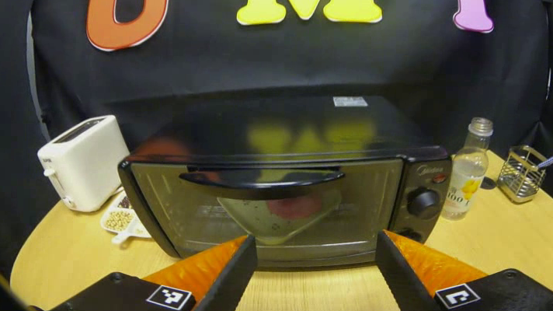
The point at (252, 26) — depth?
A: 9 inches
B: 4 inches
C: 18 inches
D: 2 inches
C: 18 inches
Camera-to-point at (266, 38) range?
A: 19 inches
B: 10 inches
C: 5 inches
A: 19 inches
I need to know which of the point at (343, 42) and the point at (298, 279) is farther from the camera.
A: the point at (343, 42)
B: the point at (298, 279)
A: the point at (343, 42)
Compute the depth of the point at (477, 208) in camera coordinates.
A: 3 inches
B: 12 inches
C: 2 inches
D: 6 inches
B: 12 inches
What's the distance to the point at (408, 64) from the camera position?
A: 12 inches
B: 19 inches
B: 19 inches
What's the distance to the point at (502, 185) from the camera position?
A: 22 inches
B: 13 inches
B: 13 inches
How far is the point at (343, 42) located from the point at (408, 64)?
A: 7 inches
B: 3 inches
A: 7 inches
